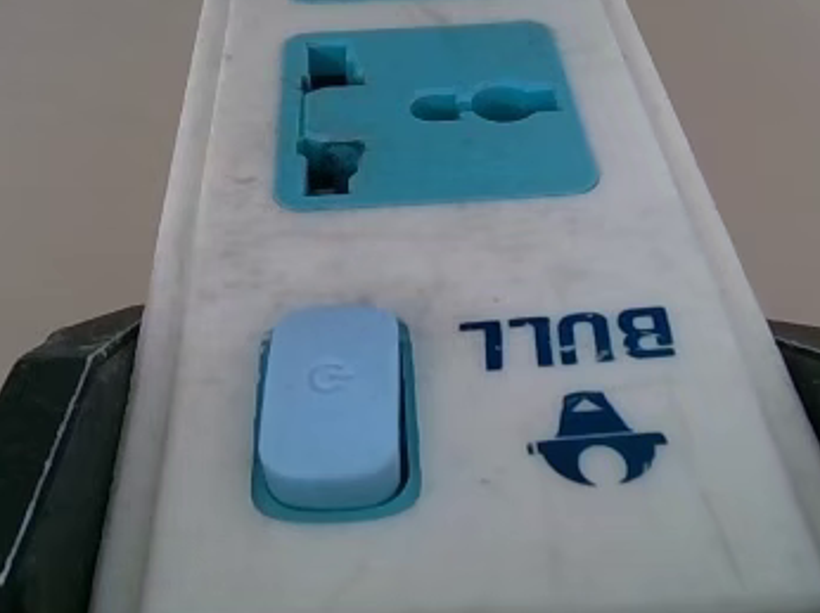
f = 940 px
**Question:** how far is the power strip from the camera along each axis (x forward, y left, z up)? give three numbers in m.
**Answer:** (0.099, -0.007, 0.011)

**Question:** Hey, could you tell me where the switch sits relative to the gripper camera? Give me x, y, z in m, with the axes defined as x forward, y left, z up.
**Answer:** (0.074, 0.002, -0.010)

